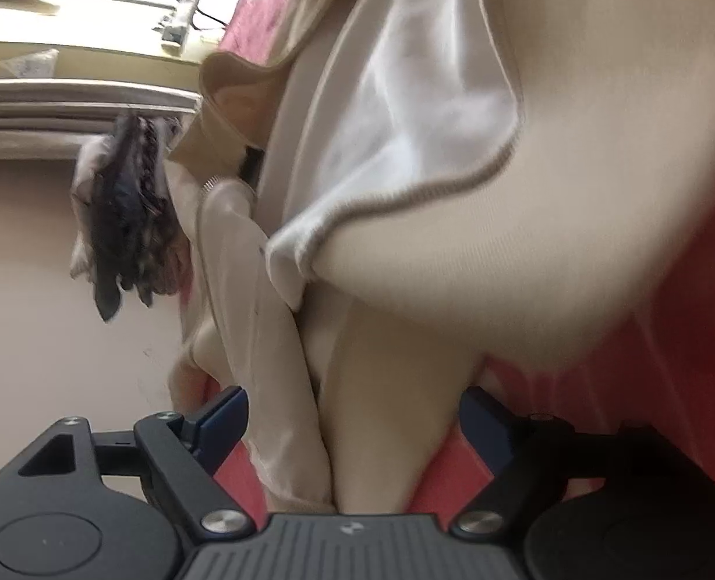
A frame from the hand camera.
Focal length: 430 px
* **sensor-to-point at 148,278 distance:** 66 cm.
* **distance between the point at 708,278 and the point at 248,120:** 36 cm.
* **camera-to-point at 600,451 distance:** 9 cm.
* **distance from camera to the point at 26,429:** 99 cm.
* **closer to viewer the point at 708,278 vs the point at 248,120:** The point at 708,278.
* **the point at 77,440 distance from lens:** 7 cm.
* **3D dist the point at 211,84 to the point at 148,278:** 41 cm.
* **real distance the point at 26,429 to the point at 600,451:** 146 cm.
